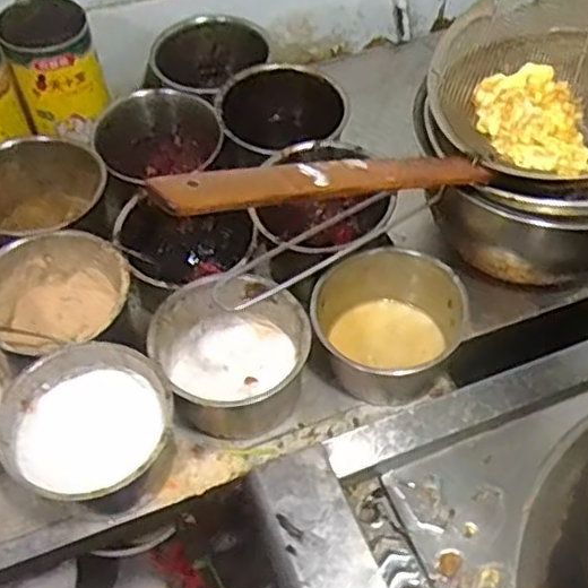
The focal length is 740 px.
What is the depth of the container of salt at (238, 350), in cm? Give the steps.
Edges: (145, 344), (312, 344)
Real size ≈ 17.0 cm
Size in the image = 312 - 145 = 167 px
Depth = focal length × real size / size in the image = 740 × 17.0 / 167 = 75.3 cm
